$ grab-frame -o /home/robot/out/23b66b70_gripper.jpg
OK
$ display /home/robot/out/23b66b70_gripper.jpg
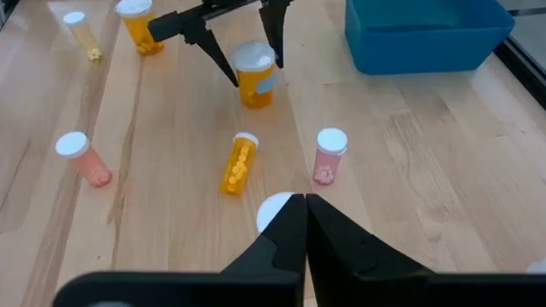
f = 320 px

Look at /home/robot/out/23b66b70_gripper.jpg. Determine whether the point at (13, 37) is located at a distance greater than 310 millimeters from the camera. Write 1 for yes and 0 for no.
1
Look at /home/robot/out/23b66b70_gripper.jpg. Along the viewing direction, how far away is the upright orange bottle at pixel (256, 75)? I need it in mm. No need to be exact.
340 millimeters.
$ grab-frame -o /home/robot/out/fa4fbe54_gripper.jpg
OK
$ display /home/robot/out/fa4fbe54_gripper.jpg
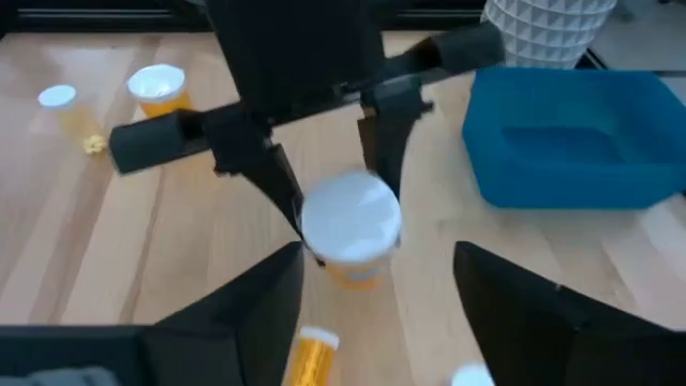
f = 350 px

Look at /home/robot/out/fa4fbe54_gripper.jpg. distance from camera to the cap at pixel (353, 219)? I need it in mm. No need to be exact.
158 millimeters.
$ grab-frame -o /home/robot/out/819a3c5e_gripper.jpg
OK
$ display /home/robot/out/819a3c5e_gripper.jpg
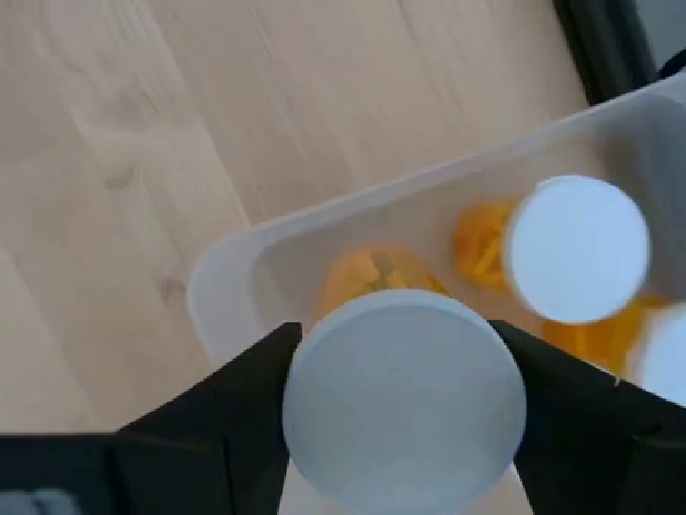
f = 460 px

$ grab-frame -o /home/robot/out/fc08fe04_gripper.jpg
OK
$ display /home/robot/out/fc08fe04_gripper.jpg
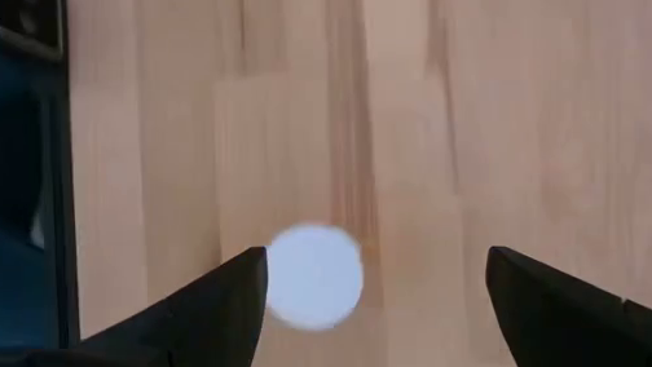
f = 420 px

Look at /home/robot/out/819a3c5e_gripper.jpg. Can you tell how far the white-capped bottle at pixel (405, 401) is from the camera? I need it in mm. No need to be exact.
82 millimeters.
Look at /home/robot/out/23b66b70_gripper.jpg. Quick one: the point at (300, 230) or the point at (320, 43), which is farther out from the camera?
The point at (320, 43).
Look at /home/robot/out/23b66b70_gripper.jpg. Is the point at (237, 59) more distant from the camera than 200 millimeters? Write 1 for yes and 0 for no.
1
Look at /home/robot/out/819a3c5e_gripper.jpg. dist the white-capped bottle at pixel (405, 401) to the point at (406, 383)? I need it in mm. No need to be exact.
3 millimeters.
